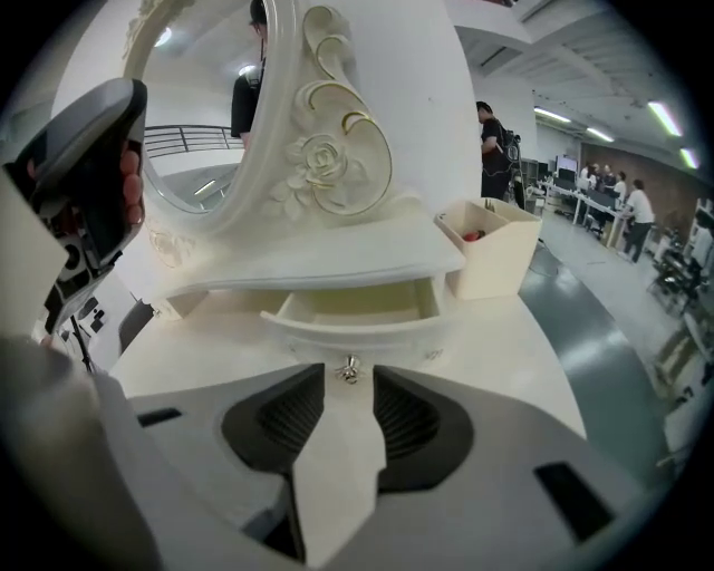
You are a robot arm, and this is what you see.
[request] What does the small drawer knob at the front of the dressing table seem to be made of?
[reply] It seems to be made of shiny metal.
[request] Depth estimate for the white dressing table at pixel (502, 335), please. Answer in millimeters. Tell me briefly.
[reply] Around 145 millimeters.
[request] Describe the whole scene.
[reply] A gripper with two dark ridged fingers is in front of a dressing table that has an open, empty drawer and an oval mirror with a carved floral frame. A divided container stands to the right of the drawer, and a hand holding a device is visible on the left. Behind it is a large, bright workspace where several people stand near desks.
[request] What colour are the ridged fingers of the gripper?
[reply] Black
